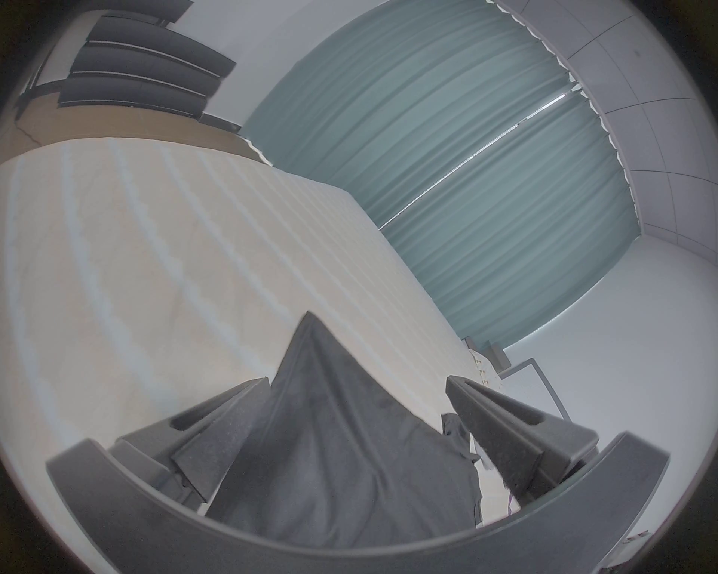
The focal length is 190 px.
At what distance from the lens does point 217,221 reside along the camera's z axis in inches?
8.51

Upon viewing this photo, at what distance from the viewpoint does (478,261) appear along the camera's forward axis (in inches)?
56.18

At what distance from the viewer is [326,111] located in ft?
4.023

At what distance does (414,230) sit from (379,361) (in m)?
1.327

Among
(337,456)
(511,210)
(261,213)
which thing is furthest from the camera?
(511,210)

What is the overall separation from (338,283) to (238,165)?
336mm

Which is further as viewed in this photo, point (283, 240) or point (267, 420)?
point (283, 240)

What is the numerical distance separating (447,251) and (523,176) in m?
0.876

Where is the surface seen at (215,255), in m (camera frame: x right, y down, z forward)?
(-0.165, -0.037, 0.190)

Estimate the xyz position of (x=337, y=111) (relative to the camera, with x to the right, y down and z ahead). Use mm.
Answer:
(-174, -1413, 1214)

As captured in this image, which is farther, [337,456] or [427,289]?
[427,289]

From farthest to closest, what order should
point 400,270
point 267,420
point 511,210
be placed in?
point 511,210 → point 400,270 → point 267,420

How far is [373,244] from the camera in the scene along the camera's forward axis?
2.658 feet

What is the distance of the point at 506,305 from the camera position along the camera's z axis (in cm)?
151.1

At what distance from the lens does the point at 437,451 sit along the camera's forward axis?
0.280 m

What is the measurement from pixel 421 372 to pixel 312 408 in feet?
1.122

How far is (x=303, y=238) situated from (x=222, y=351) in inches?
10.92

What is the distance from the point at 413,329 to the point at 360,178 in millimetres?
1299

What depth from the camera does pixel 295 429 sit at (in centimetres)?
14.7

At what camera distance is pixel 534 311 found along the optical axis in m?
1.459

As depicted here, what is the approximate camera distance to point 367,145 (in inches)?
50.69

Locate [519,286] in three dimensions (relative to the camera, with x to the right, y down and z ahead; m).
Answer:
(1.430, -0.004, 1.412)
